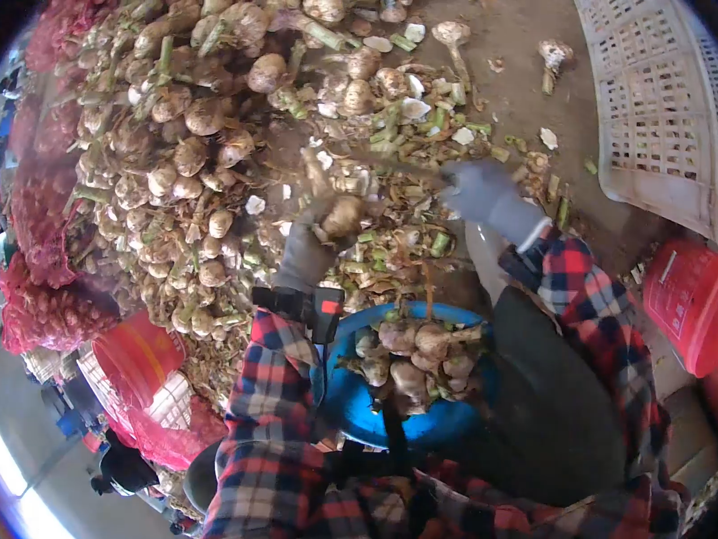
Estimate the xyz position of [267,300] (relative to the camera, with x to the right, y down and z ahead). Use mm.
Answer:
(-108, 37, 315)

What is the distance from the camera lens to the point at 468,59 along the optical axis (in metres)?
0.324

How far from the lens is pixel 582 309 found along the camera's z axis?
215 mm

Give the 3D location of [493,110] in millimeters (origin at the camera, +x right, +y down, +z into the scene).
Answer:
(214, -254, 349)

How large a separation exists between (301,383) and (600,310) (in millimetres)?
345

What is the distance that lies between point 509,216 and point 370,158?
9.27 inches

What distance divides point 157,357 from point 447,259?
75.2 cm

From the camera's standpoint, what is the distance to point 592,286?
20.2 cm

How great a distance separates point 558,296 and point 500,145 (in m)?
0.265

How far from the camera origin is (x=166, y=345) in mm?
616

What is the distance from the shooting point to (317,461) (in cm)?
22.9

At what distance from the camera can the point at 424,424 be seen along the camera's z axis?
53.9 cm

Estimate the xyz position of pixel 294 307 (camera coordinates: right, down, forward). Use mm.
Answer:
(-75, 44, 316)

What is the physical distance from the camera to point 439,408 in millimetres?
548

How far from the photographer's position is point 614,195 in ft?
1.081

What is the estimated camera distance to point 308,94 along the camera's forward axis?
1.283 feet

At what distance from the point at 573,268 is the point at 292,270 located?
0.307m
